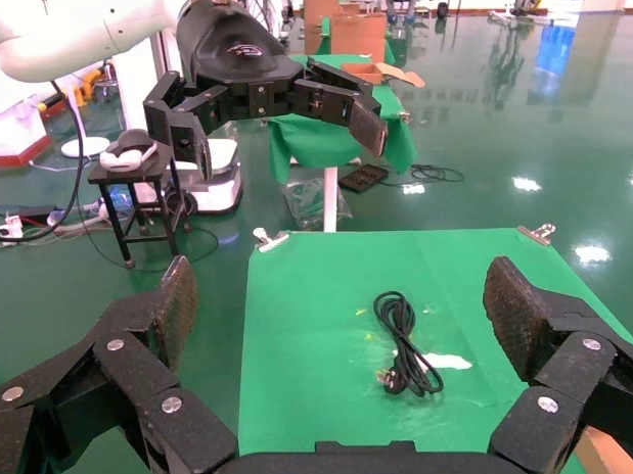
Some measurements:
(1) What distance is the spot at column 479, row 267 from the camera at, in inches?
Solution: 48.5
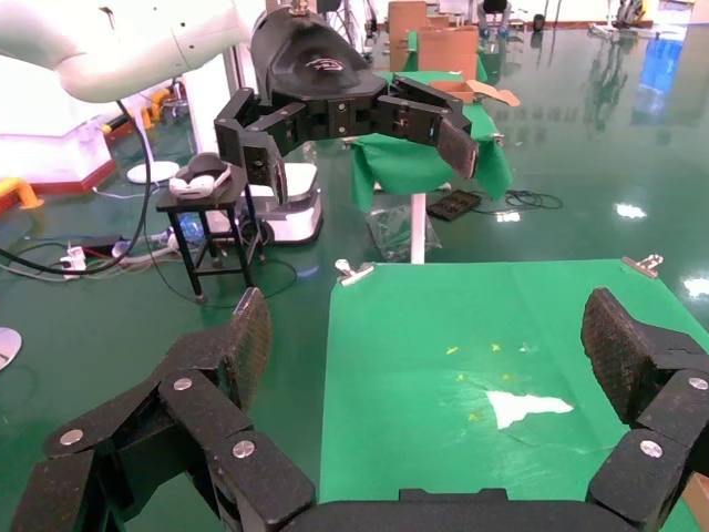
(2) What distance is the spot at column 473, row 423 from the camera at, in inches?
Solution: 34.6
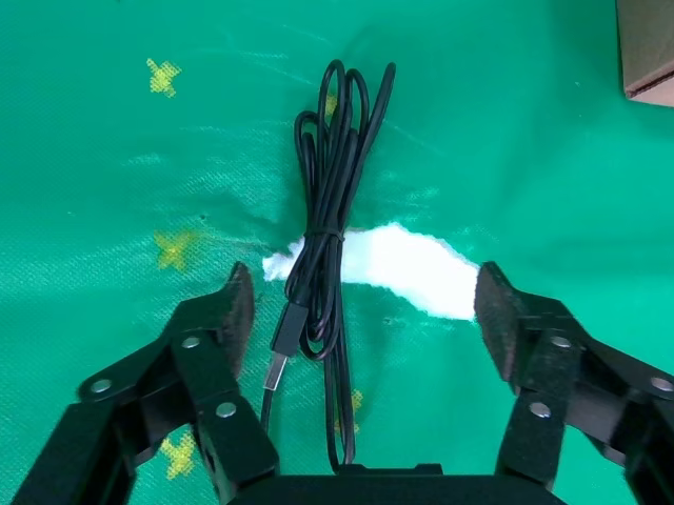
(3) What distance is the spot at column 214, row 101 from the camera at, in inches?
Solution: 9.5
